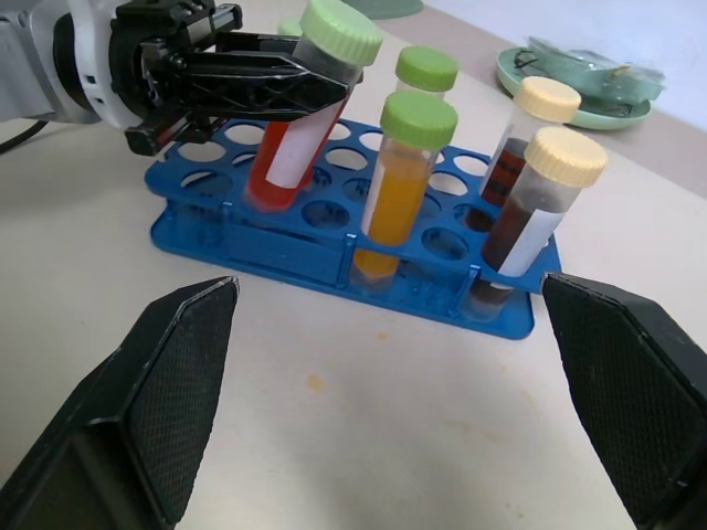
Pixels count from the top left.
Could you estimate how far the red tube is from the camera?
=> Roughly 20.3 centimeters
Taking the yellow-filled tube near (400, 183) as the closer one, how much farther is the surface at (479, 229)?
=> Roughly 5.8 centimeters
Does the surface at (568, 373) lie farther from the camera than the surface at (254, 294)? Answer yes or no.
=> No
